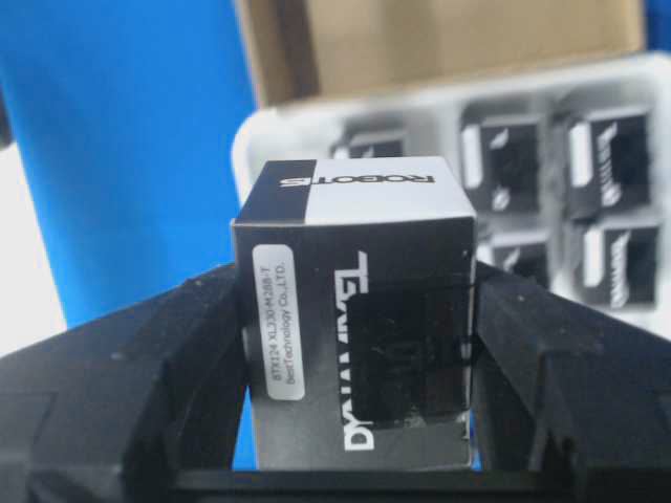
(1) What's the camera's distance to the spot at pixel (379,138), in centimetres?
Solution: 42.6
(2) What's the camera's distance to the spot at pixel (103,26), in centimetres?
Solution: 48.6
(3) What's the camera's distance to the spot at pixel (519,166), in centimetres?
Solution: 41.8
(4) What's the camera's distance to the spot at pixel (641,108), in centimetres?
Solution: 40.7
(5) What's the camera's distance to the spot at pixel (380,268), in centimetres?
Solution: 12.5
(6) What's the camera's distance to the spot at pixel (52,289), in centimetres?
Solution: 55.1
